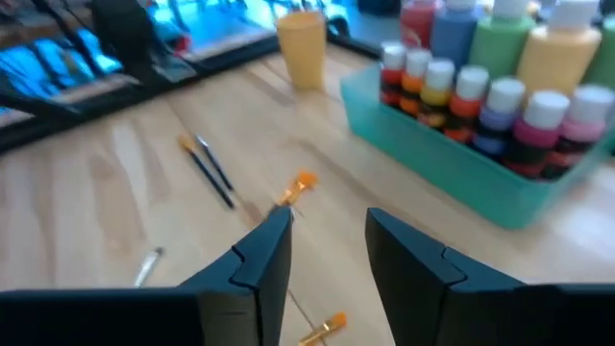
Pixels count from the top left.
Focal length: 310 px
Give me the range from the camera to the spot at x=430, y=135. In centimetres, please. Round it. 30cm
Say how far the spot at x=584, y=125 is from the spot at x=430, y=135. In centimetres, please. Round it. 12cm
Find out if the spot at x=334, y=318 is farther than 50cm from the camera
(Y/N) N
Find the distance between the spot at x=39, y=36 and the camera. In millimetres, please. 1188mm
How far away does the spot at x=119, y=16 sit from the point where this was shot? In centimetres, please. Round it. 48cm
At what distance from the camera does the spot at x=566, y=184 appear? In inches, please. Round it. 10in
